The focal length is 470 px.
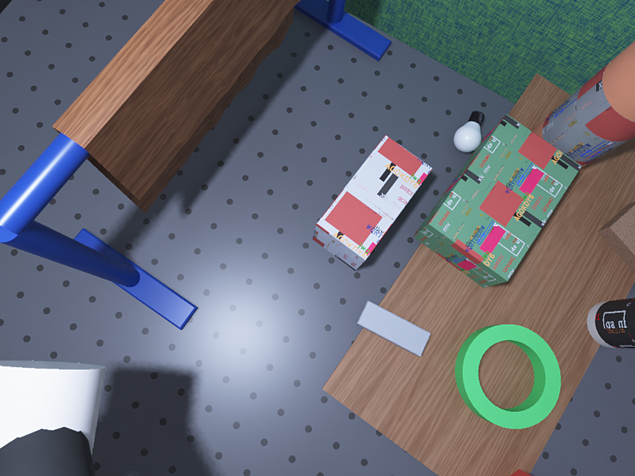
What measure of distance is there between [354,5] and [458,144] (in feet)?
1.724

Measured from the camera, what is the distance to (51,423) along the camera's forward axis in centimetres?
24.2

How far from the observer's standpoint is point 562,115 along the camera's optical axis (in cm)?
52.8

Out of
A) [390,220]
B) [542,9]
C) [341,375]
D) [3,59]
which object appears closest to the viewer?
[390,220]

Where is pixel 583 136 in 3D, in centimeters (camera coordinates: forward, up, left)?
(50.7, 10.9, -28.5)

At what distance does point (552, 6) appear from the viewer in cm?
73.2

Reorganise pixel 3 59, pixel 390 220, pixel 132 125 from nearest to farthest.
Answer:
pixel 132 125, pixel 390 220, pixel 3 59

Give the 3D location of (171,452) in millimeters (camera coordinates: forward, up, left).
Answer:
(505, -229, 156)

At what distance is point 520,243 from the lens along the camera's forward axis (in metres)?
0.511

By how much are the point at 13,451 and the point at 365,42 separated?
1.852 feet

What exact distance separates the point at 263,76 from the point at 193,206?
0.628 ft

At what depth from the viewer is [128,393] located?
1.689 ft

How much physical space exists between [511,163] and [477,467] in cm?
33.8

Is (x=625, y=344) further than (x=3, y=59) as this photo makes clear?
No

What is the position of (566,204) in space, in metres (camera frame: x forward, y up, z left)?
(0.594, 0.042, -0.312)

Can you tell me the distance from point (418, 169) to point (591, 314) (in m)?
0.274

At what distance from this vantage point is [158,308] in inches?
20.64

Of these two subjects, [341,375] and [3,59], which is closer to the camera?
[341,375]

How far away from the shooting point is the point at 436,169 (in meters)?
0.595

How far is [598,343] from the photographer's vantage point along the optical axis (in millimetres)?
558

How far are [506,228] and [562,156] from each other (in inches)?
4.42

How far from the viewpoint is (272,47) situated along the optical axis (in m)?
0.547
